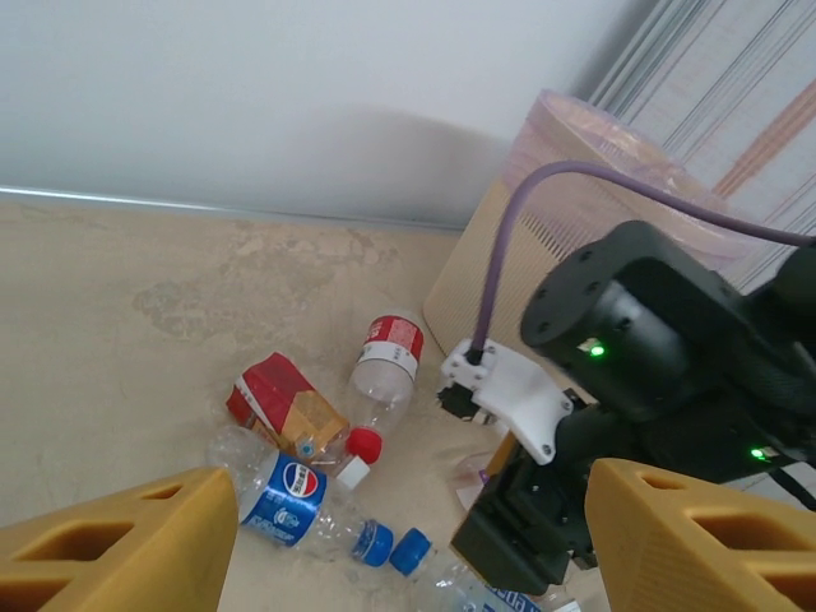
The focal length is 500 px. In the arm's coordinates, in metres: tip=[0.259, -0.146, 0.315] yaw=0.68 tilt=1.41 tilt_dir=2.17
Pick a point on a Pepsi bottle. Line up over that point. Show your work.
Pepsi bottle: pixel (286, 491)
Where the gripper would land: below the picture
Error right in the picture ≈ 0.026 m
Error up in the picture ≈ 0.142 m
Picture right, in the arm's axes = (cos(yaw), sin(yaw)) = (cos(0.68), sin(0.68)) = (0.778, 0.629)
Picture up, in the arm's axes = (-sin(yaw), cos(yaw)) = (-0.629, 0.778)
Move = error right * picture right + error up * picture up = 0.026 * (0.778, 0.629) + 0.142 * (-0.629, 0.778) = (-0.069, 0.127) m
Goal = tip + move = (0.259, -0.146) + (-0.069, 0.127) = (0.190, -0.019) m
Length of the move = sqrt((-0.069)^2 + 0.127^2) = 0.145 m
Already lined up (within 0.02 m)? 0.145 >= 0.02, so no
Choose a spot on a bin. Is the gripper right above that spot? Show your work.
Bin: pixel (561, 191)
Where the gripper would land: below the picture
Error right in the picture ≈ 0.181 m
Error up in the picture ≈ 0.387 m
Picture right, in the arm's axes = (cos(yaw), sin(yaw)) = (cos(0.68), sin(0.68)) = (0.778, 0.629)
Picture up, in the arm's axes = (-sin(yaw), cos(yaw)) = (-0.629, 0.778)
Move = error right * picture right + error up * picture up = 0.181 * (0.778, 0.629) + 0.387 * (-0.629, 0.778) = (-0.103, 0.415) m
Goal = tip + move = (0.259, -0.146) + (-0.103, 0.415) = (0.156, 0.269) m
Length of the move = sqrt((-0.103)^2 + 0.415^2) = 0.428 m
Lined up (within 0.02 m)? 0.428 >= 0.02, so no
